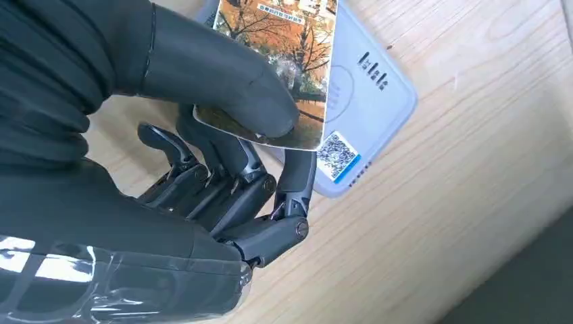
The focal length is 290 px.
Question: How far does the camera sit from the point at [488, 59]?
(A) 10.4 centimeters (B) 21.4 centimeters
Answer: (B)

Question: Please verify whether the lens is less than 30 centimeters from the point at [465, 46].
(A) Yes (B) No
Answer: (A)

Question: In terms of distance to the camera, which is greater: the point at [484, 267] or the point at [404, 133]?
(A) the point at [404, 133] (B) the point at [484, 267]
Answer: (B)

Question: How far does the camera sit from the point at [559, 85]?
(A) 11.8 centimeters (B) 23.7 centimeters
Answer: (B)

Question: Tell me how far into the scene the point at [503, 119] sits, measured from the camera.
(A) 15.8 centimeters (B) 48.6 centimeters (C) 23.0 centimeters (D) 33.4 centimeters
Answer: (C)

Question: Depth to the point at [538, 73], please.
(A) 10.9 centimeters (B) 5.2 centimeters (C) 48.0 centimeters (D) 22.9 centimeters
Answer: (D)

